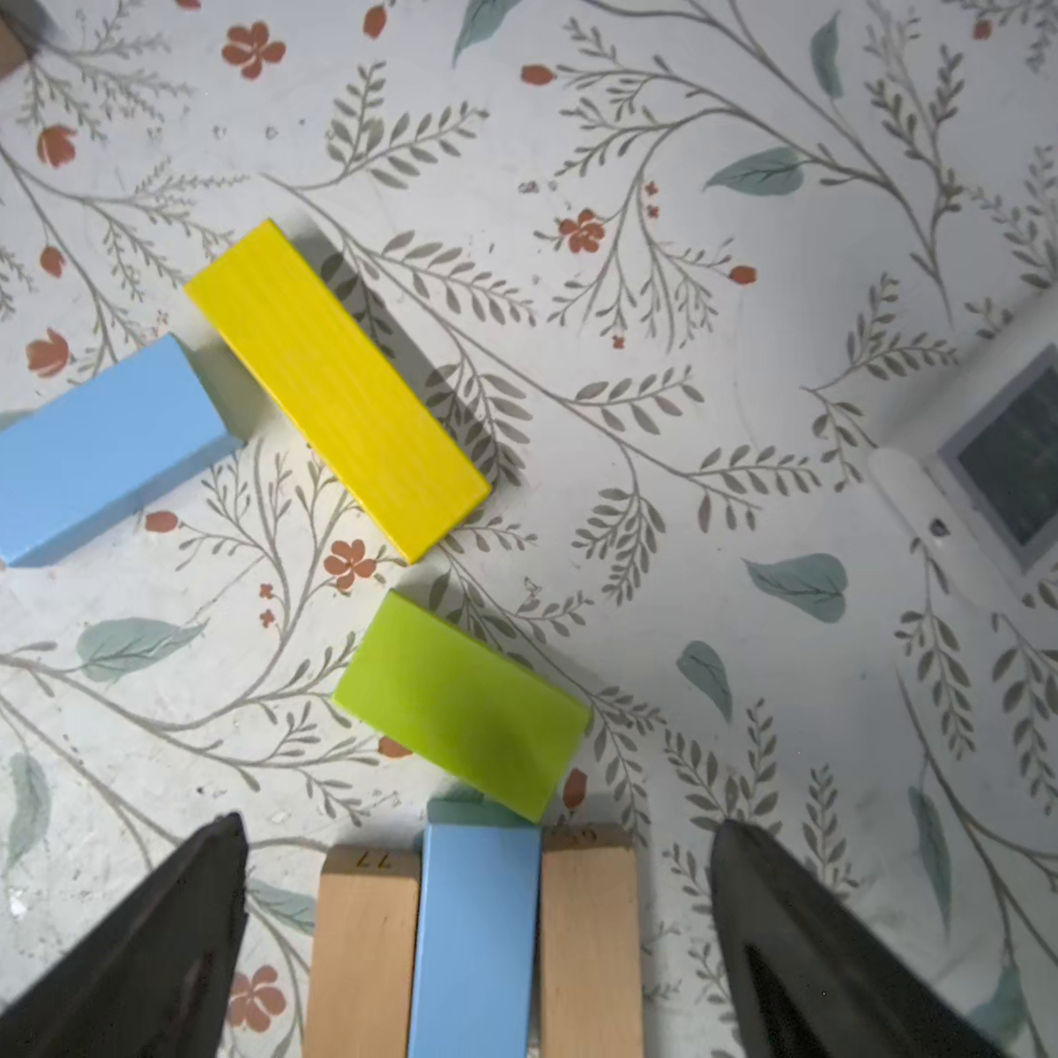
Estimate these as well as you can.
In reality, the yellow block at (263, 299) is 2.8cm wide.
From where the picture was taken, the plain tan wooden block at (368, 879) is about 14.6cm away.
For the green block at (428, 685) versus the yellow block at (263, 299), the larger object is the yellow block.
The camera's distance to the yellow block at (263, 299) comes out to 15.4cm.
